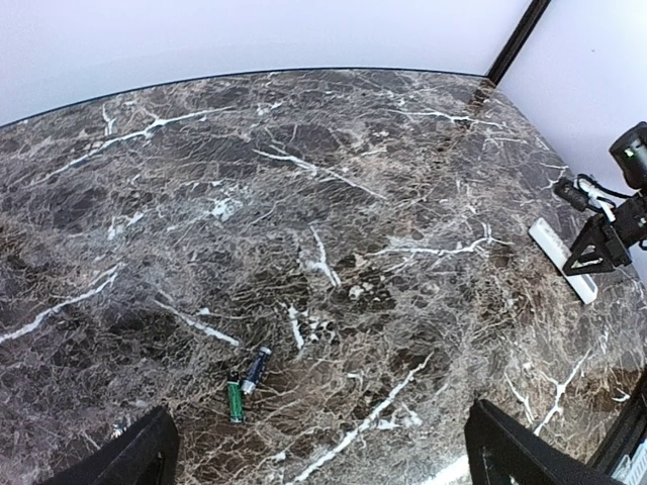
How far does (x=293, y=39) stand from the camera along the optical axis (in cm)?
50.3

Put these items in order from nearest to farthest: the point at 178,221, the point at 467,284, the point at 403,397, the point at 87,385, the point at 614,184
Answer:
the point at 87,385 < the point at 403,397 < the point at 178,221 < the point at 467,284 < the point at 614,184

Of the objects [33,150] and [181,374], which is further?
[33,150]

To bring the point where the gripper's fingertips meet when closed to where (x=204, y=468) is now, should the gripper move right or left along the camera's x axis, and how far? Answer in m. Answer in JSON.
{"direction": "left", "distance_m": 0.089}

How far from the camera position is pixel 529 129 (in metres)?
0.629

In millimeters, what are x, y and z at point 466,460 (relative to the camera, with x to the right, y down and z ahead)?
(145, 207, 265)

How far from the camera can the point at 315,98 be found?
486mm

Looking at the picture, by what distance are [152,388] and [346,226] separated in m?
0.251

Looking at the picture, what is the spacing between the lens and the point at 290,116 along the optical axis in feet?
1.479

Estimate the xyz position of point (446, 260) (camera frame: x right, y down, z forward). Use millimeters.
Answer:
(152, 19, 382)

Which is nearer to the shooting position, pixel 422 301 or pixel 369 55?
pixel 422 301

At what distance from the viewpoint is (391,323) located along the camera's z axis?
0.325m

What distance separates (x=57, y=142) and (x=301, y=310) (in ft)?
1.217

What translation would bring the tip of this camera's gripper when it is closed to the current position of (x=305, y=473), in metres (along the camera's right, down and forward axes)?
(-0.010, 0.131, 0.146)

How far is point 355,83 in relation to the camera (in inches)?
21.05

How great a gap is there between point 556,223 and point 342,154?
1.243 feet

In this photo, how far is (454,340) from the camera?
13.03 inches

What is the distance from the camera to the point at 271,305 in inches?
12.17

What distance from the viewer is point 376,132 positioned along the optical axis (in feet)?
1.553

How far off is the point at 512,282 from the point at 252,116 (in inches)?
15.72

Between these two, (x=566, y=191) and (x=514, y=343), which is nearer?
(x=514, y=343)

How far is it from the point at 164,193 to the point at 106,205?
65 mm

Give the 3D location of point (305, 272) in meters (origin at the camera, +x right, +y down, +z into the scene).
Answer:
(-0.009, 0.027, 0.334)

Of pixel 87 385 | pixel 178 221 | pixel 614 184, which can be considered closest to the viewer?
pixel 87 385

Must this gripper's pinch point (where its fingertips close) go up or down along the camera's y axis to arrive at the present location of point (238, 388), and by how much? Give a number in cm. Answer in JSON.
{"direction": "down", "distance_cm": 6.3}

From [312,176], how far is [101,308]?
26.9cm

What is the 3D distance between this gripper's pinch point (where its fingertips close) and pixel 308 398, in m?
0.196
